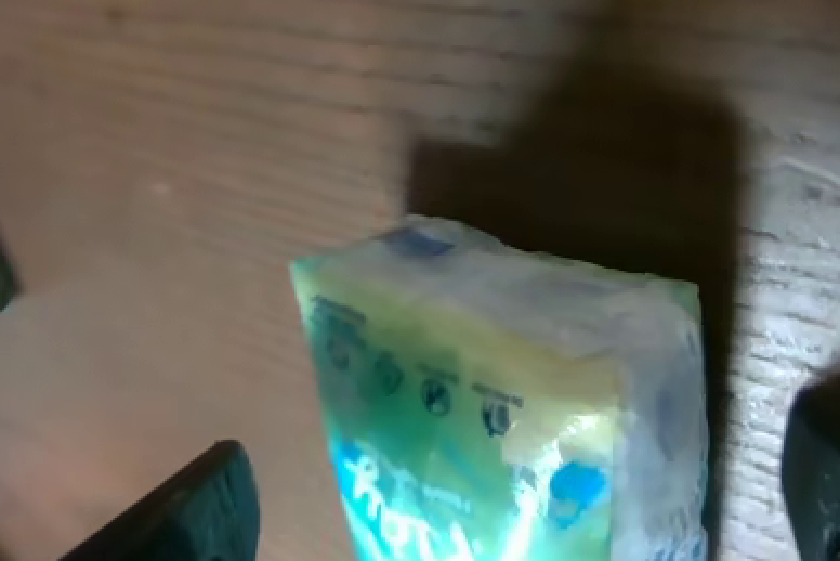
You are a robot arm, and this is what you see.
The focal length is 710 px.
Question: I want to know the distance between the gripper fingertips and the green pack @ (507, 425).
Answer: 21 millimeters

